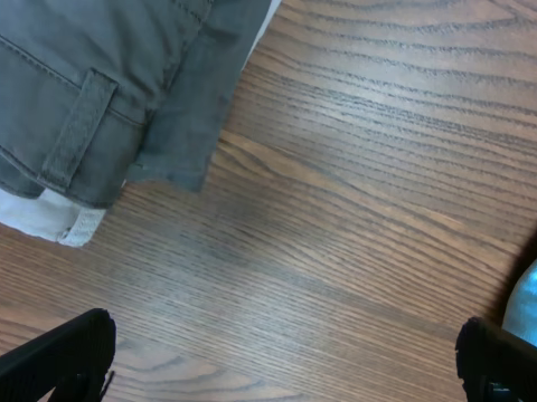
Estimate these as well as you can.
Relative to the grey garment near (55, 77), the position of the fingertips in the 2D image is lower.
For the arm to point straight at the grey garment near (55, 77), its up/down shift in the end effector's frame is 6 centimetres up.
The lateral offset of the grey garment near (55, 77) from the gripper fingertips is 8 centimetres left.
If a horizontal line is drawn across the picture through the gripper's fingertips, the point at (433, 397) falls below it.
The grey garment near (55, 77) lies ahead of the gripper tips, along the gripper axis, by 7 centimetres.
